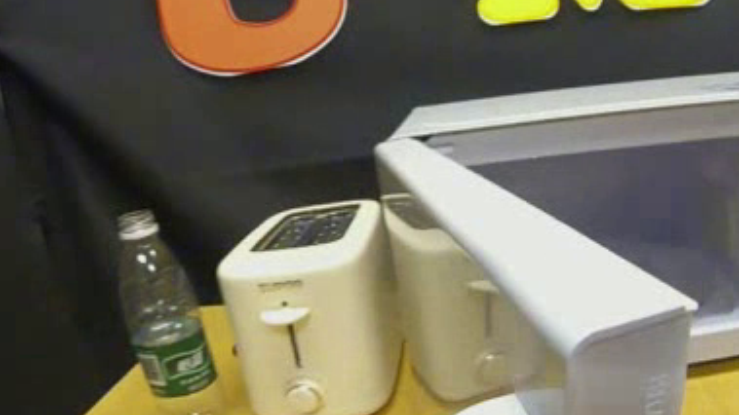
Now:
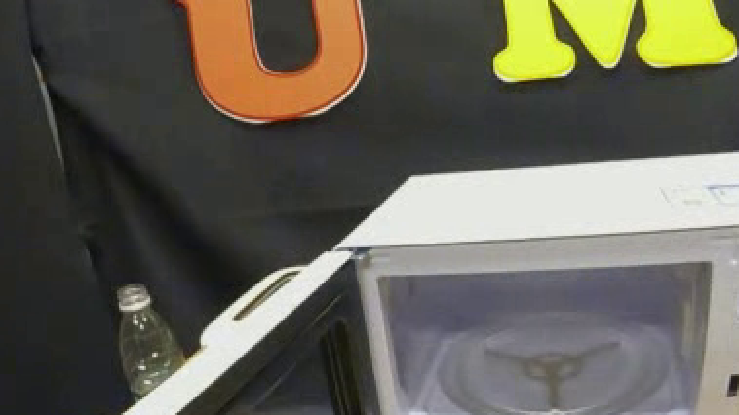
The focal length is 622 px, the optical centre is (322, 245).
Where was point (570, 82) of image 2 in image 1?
[553, 25]
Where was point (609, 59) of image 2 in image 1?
[590, 2]
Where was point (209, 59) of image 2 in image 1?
[176, 12]
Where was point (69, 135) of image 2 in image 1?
[15, 101]
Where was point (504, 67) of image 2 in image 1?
[488, 10]
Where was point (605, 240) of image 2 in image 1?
[677, 112]
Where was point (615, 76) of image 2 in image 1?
[595, 19]
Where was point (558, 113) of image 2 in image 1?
[540, 57]
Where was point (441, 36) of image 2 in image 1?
out of view
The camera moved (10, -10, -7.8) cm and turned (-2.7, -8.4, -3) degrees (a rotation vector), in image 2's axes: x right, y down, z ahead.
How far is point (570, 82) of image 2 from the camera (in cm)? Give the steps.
In image 1: (553, 25)
Lens distortion: too large to triangulate
Depth by eye ≈ 74.9 cm
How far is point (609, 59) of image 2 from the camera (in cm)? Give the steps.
In image 1: (590, 2)
Lens distortion: too large to triangulate
Depth by eye ≈ 72.5 cm
